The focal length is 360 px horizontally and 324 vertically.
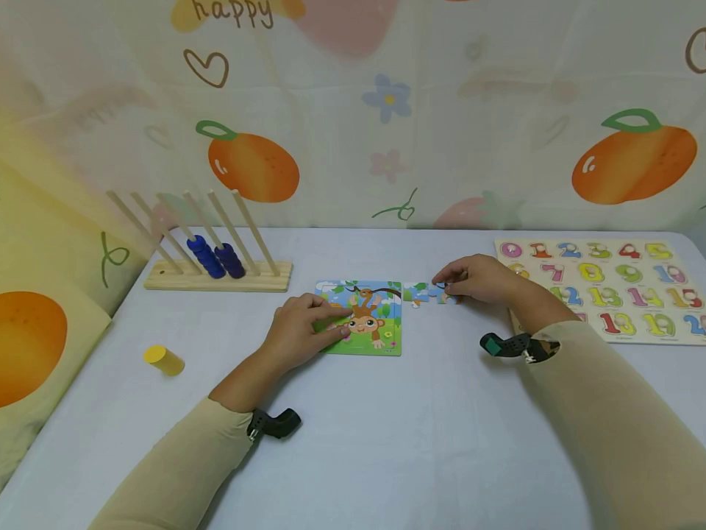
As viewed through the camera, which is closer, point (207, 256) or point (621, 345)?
point (621, 345)

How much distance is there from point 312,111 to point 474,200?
33.0 cm

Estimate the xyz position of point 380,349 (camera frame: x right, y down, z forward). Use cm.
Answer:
(4.2, 14.2, 53.5)

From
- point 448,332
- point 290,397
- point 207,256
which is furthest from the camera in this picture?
point 207,256

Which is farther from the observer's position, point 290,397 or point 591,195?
point 591,195

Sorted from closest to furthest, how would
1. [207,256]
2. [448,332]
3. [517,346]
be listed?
[517,346], [448,332], [207,256]

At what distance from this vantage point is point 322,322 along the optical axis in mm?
579

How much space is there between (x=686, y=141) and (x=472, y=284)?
1.244 feet

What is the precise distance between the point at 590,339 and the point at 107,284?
0.737m

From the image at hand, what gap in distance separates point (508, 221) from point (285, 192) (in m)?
0.426

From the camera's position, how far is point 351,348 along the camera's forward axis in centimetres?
53.9

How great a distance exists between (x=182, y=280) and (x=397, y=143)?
461mm

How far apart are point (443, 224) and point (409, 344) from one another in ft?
0.963

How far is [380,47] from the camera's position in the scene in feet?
1.414

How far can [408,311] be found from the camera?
22.66 inches

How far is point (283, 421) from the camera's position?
1.486 ft

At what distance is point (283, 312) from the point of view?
0.541m

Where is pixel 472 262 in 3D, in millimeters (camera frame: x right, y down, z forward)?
(183, -4, 542)

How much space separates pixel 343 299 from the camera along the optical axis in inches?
23.61

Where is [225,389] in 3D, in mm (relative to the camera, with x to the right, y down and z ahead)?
(-160, 175, 450)

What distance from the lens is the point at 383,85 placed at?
0.469 meters

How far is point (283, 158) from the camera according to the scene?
1.898 ft

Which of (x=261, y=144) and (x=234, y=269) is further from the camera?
(x=234, y=269)
